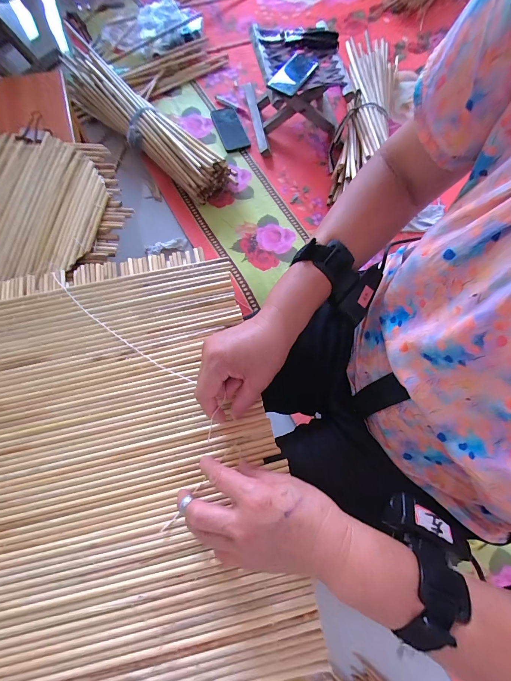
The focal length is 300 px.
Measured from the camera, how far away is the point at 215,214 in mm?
813

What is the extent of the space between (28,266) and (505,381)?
62.0cm

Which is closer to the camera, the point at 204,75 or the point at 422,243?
the point at 422,243

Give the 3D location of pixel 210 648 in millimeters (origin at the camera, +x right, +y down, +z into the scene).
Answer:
(-42, 287, 265)

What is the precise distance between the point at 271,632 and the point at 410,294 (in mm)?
344

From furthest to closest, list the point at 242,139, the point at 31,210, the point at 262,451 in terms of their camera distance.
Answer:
the point at 242,139, the point at 31,210, the point at 262,451

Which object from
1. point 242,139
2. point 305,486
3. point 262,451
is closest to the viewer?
point 305,486

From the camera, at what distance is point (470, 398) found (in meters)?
0.235

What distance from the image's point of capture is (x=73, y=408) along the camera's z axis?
0.341 m

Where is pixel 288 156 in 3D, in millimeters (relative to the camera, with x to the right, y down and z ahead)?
(98, -526, 882)

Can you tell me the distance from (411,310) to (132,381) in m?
0.310

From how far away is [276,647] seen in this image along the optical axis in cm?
26.7

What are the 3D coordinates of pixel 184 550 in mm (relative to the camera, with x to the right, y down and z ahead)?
(-71, 212, 292)

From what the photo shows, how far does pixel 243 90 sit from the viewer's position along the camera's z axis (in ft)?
3.049

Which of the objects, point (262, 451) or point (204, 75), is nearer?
point (262, 451)

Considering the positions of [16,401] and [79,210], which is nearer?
[16,401]

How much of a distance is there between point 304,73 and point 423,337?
0.832 meters

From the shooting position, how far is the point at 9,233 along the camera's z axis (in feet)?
1.645

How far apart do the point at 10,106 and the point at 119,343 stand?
1.831 ft

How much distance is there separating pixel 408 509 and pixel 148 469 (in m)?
0.260

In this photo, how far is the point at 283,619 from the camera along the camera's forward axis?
274 mm

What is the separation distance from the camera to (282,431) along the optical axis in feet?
1.468

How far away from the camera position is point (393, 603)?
207 mm
